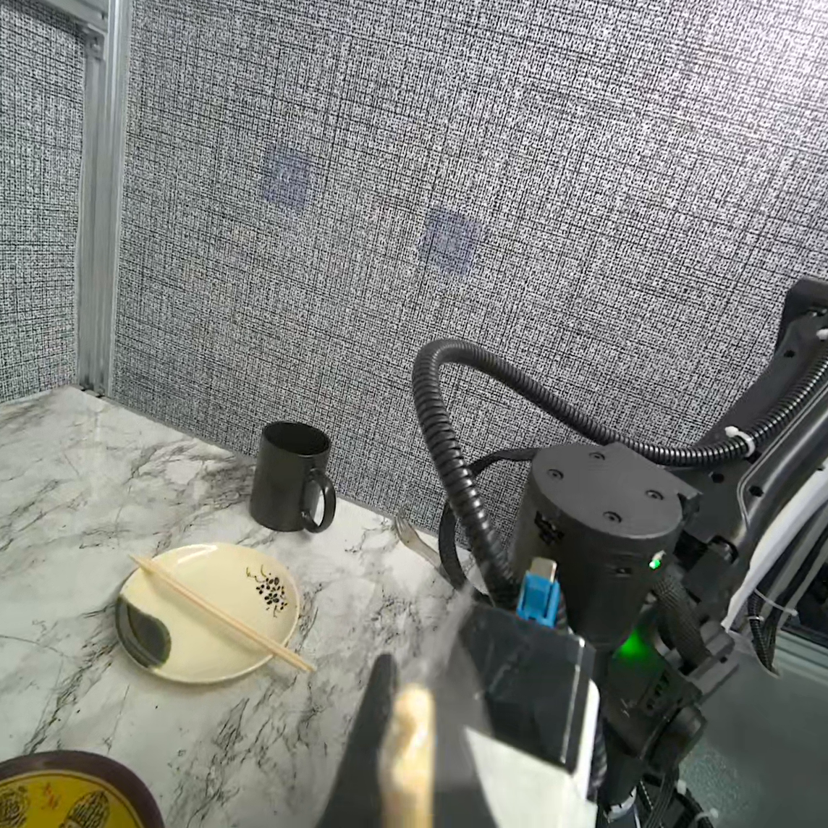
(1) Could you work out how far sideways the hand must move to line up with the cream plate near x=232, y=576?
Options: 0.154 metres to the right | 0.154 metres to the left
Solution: 0.154 metres to the left
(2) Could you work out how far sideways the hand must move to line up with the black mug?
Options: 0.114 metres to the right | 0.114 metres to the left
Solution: 0.114 metres to the left
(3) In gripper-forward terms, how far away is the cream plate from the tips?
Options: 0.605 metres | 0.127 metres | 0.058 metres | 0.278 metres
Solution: 0.278 metres
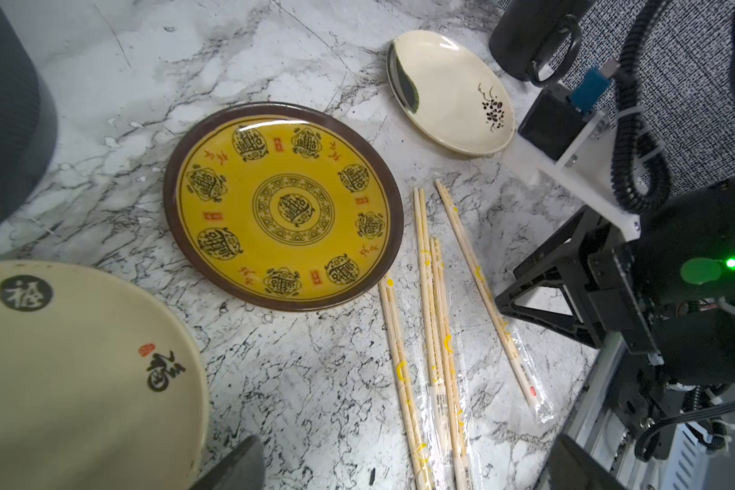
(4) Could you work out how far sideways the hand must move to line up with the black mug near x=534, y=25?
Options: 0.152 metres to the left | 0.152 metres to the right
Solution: 0.152 metres to the right
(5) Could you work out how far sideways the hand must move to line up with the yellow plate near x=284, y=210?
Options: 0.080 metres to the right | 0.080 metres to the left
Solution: 0.080 metres to the left
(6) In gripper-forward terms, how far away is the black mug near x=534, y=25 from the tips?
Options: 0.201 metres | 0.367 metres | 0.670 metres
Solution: 0.367 metres
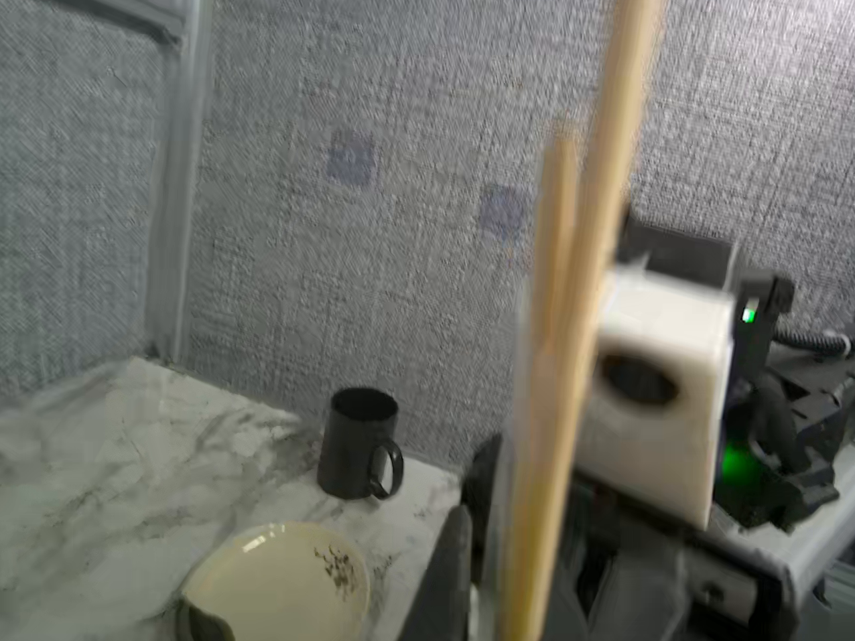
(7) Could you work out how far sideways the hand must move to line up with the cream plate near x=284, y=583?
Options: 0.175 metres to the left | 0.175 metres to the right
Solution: 0.175 metres to the left
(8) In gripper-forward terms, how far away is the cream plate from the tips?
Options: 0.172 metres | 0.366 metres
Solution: 0.172 metres
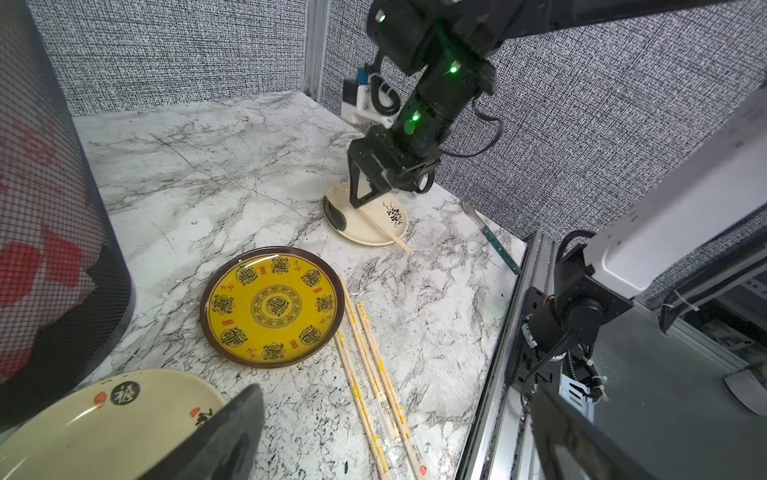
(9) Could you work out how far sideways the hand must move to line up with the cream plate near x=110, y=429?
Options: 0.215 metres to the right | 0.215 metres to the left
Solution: 0.215 metres to the left
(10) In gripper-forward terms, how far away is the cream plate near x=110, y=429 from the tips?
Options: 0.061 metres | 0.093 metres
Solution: 0.061 metres
